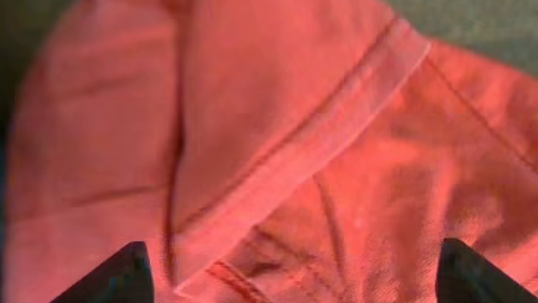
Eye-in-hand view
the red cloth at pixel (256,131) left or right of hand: left
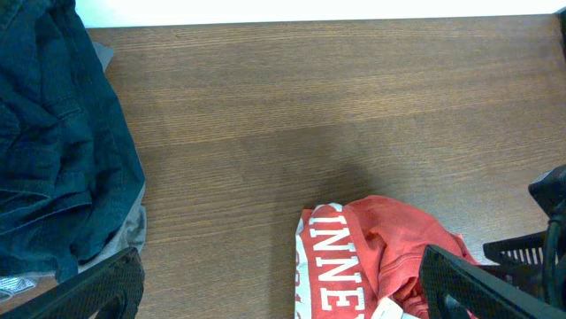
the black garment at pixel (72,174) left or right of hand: left
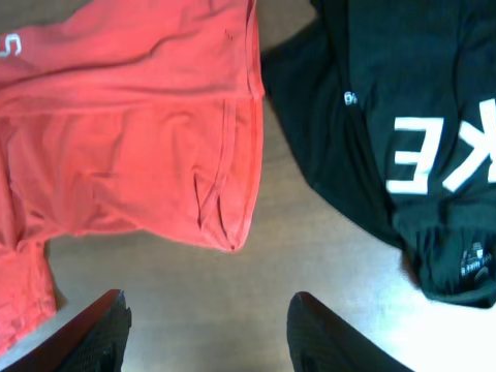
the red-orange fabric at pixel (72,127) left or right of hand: left
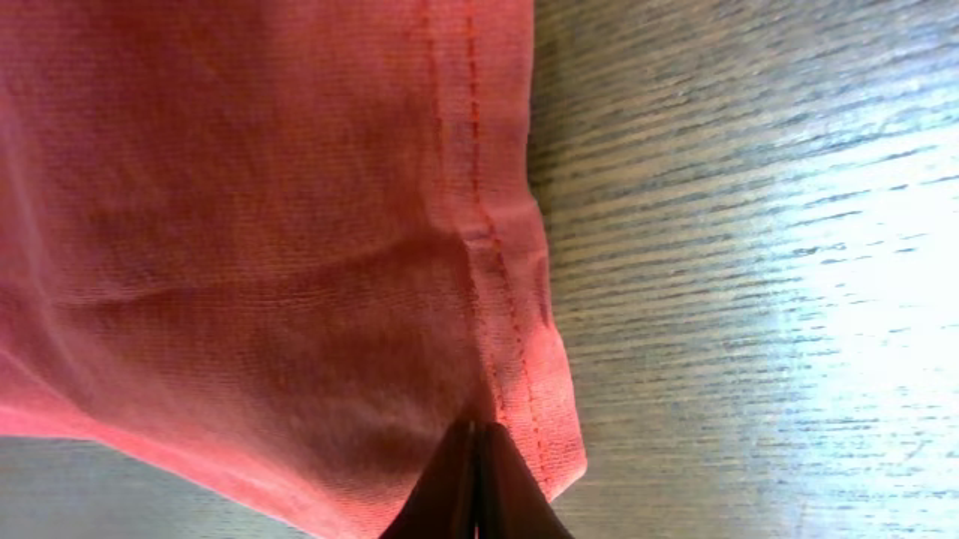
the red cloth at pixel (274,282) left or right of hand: left
